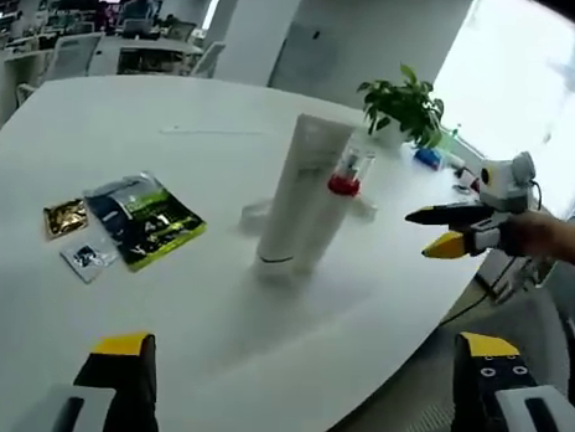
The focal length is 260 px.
Is the potted plant at (400,111) more in the foreground than the tall white tube at (295,188)? Answer yes or no. -> no
Ranking pixel (342,266) and pixel (304,250) by distance from the camera, which comes out farther? -> pixel (342,266)
Figure out whether pixel (501,108) or the green packet at (138,226) is nearer the camera. -> the green packet at (138,226)
Does pixel (301,386) fall at a range of less than 30 cm from the camera? Answer yes or no. -> yes
